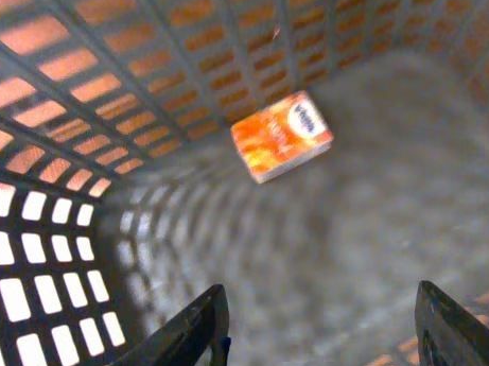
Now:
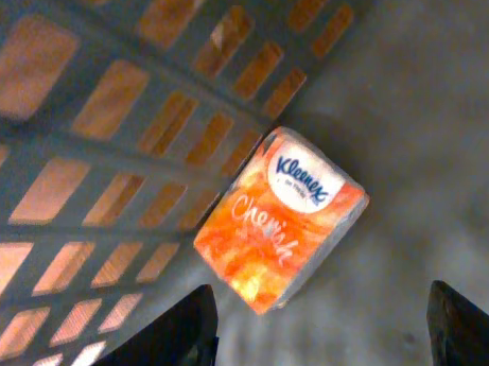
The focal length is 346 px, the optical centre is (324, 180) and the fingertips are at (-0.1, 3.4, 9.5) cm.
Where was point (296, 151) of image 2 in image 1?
[308, 105]
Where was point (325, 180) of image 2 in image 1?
[317, 124]
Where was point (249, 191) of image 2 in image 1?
[275, 114]
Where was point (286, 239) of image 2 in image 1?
[287, 143]
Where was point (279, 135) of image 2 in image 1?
[303, 94]
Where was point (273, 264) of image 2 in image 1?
[274, 153]
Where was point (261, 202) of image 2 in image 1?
[279, 121]
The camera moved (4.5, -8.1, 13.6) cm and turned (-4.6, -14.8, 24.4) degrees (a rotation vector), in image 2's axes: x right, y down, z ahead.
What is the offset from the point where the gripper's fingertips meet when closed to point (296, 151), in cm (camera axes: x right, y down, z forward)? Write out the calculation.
Match in image 1: (308, 105)
Lens distortion: small
Corrected for the turn = (308, 105) rotated by (4.6, 14.8, -24.4) degrees = (359, 70)
Shift in y = 70 - 151 = -81 px
Pixels from centre = 70 - 180 = -110 px
Depth = (focal length · move down - pixels from centre · move ahead) / shift = (346 · (-8.1) - (-110) · 13.6) / (-81) = (-2802.6 - (-1496)) / (-81) = -1306.6 / (-81) = 16.1 cm
Right of the camera = (x - centre x) · depth / focal length = (296 - 324) · 16.1 / 346 = -1.3 cm
Down from the camera = (y - centre y) · depth / focal length = (151 - 180) · 16.1 / 346 = -1.3 cm
Offset = (right, down, depth) - fingertips = (-1.3, -1.3, 16.1) - (-0.1, 3.4, 9.5) = (-1.2, -4.7, 6.6) cm
Would the fingertips close on that exact spot? no
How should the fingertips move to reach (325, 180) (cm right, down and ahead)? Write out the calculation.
Match in image 1: (317, 124)
Lens distortion: small
Corrected for the turn = (317, 124) rotated by (4.6, 14.8, -24.4) degrees = (376, 83)
Shift in y = 83 - 180 = -97 px
Pixels from centre = 83 - 180 = -97 px
Depth = (focal length · move down - pixels from centre · move ahead) / shift = (346 · (-8.1) - (-97) · 13.6) / (-97) = (-2802.6 - (-1319.2)) / (-97) = -1483.4 / (-97) = 15.3 cm
Right of the camera = (x - centre x) · depth / focal length = (325 - 324) · 15.3 / 346 = 0.0 cm
Down from the camera = (y - centre y) · depth / focal length = (180 - 180) · 15.3 / 346 = 0.0 cm
Offset = (right, down, depth) - fingertips = (0.0, 0.0, 15.3) - (-0.1, 3.4, 9.5) = (0.1, -3.4, 5.8) cm
Would the fingertips close on that exact spot? no
